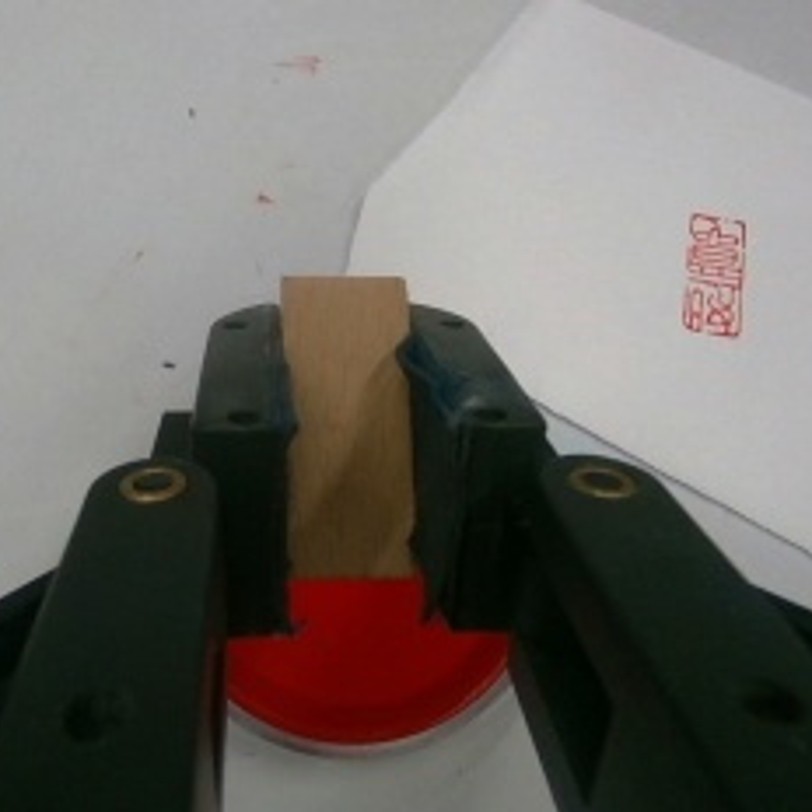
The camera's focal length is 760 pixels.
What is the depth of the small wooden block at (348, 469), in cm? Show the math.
Physical size ≈ 3.9 cm
Endpoints: (344, 276), (351, 574)
Apparent size = √((351 − 344)² + (574 − 276)²) = 298 px
Depth = focal length × physical size ÷ apparent size = 760 × 3.9 ÷ 298 = 9.9 cm
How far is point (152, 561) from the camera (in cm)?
6.7
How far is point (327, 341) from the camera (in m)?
0.100
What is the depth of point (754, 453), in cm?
16.6
